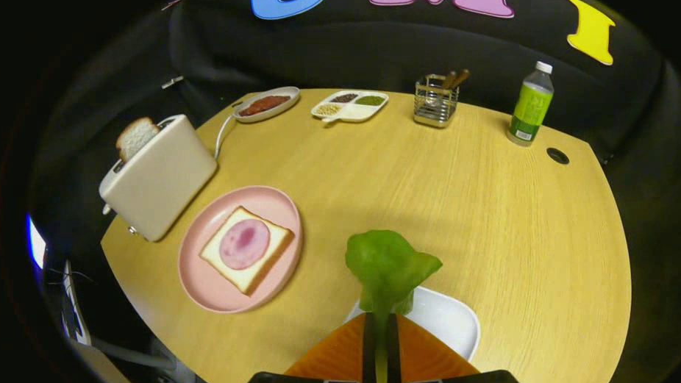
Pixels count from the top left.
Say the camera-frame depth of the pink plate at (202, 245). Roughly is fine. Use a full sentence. From where the picture was taken, the pink plate at (202, 245) is about 325 millimetres away.
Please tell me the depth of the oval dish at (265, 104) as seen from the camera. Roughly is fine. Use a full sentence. The depth of the oval dish at (265, 104) is 638 millimetres.
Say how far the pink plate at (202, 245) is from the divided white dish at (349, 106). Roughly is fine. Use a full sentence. The pink plate at (202, 245) and the divided white dish at (349, 106) sit about 443 millimetres from each other.
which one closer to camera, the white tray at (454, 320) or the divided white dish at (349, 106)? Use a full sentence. Of the white tray at (454, 320) and the divided white dish at (349, 106), the shallower in depth is the white tray.
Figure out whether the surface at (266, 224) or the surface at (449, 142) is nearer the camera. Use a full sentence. Of the two, the surface at (449, 142) and the surface at (266, 224), the one nearest the camera is the surface at (266, 224).
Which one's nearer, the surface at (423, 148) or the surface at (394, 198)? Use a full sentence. In the depth comparison of the surface at (423, 148) and the surface at (394, 198), the closer one is the surface at (394, 198).
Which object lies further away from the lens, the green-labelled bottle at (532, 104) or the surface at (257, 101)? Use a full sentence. Out of the green-labelled bottle at (532, 104) and the surface at (257, 101), the one further from the camera is the surface at (257, 101).
